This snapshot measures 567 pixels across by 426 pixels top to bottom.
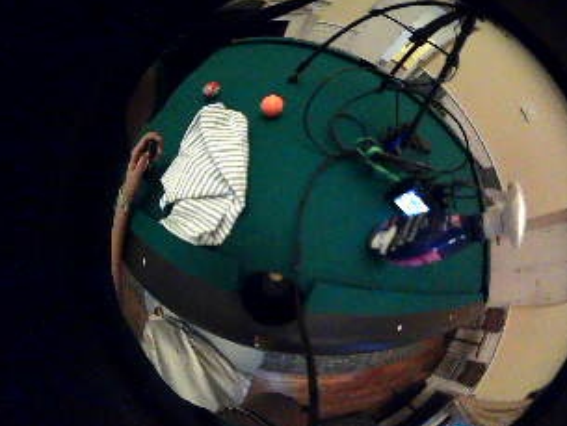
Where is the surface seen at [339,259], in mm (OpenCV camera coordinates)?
(114, 98, 269)

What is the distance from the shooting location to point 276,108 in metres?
0.308

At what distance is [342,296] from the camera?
22.3 cm

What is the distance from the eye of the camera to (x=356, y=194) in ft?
0.995

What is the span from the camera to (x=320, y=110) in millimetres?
366

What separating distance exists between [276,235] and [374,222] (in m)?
0.228

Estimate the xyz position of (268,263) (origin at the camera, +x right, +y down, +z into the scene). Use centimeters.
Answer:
(-3.2, 9.8, 27.2)

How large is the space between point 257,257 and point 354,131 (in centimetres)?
41.8

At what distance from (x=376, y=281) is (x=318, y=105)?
1.744 ft

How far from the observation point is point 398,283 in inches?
9.63

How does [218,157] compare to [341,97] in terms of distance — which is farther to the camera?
[341,97]

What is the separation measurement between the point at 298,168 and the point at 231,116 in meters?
0.202

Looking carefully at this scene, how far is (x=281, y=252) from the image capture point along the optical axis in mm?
276

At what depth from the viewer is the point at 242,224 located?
29.1 centimetres

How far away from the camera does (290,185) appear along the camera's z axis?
0.310m

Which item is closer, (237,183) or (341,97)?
(237,183)

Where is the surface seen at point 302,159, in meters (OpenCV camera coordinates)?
(0.040, -0.129, 0.324)

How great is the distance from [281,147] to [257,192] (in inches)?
4.98

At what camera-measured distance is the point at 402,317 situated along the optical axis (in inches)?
7.91

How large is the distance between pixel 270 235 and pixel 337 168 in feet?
0.729
